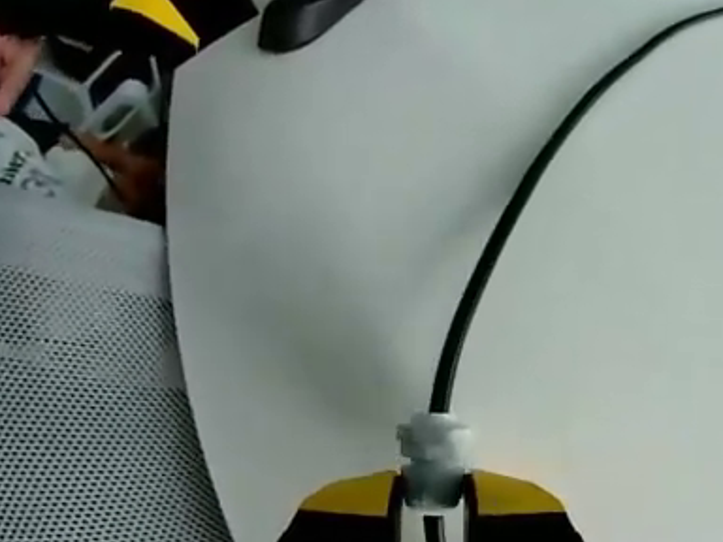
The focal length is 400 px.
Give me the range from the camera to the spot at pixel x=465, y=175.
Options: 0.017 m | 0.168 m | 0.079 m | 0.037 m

0.168 m

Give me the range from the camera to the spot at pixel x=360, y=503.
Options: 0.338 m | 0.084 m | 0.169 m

0.084 m

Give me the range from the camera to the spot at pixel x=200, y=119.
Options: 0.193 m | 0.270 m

0.270 m

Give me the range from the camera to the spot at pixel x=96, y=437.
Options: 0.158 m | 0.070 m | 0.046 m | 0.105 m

0.158 m

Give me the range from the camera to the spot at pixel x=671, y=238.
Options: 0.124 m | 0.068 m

0.124 m

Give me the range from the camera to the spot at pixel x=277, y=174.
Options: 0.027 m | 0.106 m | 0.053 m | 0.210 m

0.210 m

